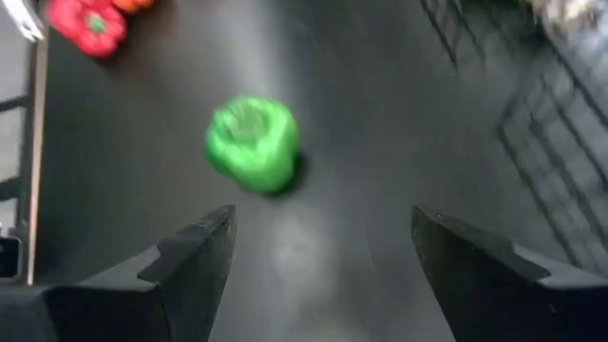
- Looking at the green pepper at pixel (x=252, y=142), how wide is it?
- 0.072 metres
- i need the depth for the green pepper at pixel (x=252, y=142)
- It's 0.233 metres away.
